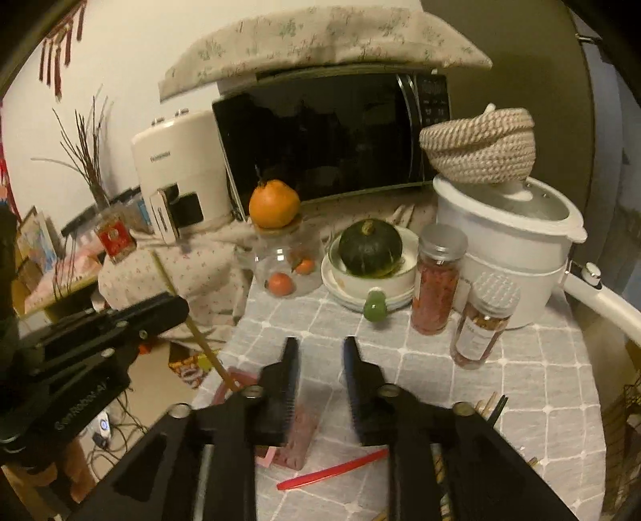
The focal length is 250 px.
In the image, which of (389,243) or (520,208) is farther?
(389,243)

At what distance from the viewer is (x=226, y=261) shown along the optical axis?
0.486 m

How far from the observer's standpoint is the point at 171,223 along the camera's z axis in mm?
422

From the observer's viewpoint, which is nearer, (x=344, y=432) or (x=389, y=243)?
(x=344, y=432)

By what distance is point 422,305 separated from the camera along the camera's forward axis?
0.958 feet

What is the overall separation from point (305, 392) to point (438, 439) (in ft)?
0.799

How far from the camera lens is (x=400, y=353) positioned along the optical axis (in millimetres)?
305

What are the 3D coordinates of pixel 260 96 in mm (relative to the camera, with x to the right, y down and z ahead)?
(-102, -304, 313)

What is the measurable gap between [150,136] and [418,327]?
2.006 ft

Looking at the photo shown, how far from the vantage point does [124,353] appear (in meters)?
0.081

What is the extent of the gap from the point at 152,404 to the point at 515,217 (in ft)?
3.228

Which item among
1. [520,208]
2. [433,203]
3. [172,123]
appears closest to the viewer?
[520,208]

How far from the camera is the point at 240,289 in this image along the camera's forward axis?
52.5cm

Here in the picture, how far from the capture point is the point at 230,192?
0.519 m

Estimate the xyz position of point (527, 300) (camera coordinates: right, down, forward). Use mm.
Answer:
(260, 24, 234)

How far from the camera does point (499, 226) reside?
20.3cm

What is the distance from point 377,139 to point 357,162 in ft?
0.192
